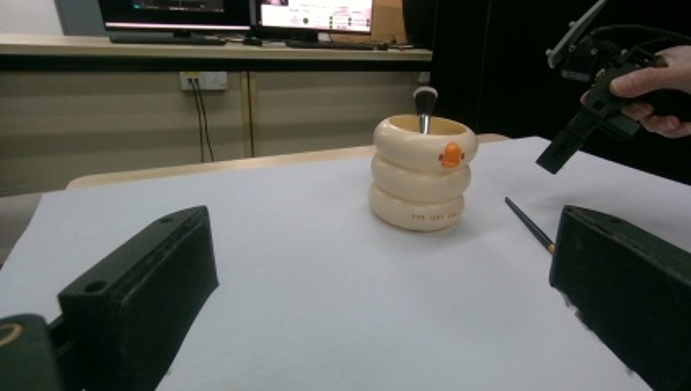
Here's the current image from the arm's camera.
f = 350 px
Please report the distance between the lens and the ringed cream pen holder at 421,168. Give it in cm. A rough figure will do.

32 cm.

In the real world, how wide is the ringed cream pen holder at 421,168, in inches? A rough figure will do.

4 in.

